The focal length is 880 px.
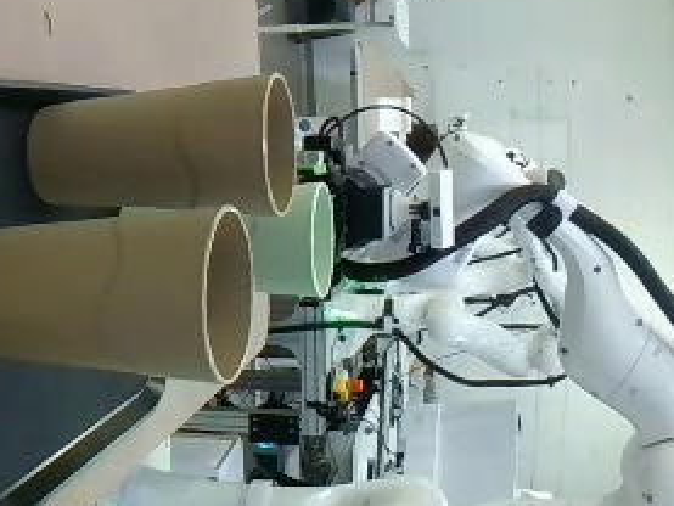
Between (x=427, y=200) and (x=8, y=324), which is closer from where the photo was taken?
(x=8, y=324)

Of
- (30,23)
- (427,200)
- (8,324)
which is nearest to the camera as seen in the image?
(8,324)

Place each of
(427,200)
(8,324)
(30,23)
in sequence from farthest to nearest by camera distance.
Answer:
(427,200)
(30,23)
(8,324)

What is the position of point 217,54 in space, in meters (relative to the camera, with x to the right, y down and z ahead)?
(-0.128, -0.223, 0.970)

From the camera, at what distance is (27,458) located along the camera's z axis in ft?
1.713

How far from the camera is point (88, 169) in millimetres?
505

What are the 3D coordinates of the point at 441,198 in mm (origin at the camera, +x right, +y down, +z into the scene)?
(105, -55, 879)

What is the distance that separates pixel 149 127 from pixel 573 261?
1.800ft

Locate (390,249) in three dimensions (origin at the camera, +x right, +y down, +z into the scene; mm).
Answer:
(54, -4, 890)

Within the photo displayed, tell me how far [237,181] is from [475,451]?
2184 millimetres

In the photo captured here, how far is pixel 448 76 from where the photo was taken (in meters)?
4.869

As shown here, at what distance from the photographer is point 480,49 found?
4840mm

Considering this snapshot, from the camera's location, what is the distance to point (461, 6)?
4806 millimetres

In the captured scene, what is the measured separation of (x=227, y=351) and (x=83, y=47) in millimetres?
308

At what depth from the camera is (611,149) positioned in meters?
4.906

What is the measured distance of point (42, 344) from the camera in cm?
40.2

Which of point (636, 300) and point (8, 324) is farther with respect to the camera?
point (636, 300)

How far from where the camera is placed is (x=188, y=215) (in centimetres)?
39.9

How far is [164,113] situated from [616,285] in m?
0.581

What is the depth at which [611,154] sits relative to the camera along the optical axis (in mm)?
4913

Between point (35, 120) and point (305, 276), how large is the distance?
0.207 meters

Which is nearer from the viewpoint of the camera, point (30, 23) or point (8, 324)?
point (8, 324)
